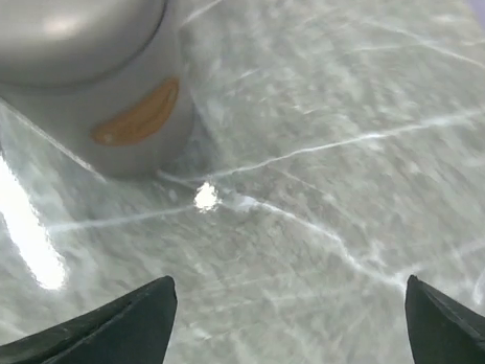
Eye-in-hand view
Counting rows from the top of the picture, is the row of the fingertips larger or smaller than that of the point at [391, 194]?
Larger
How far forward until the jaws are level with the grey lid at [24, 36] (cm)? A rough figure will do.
Approx. 7 cm
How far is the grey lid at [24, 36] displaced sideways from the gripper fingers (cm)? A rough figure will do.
Left: 10 cm
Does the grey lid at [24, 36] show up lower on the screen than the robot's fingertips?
No
